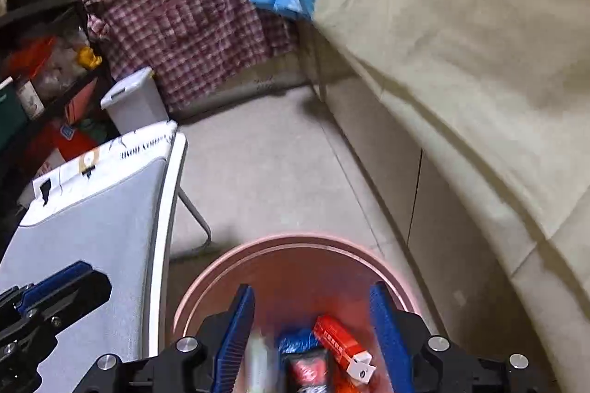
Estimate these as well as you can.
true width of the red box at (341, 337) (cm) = 4.1
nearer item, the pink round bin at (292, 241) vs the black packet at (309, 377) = pink round bin
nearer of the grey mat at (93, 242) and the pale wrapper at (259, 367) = grey mat
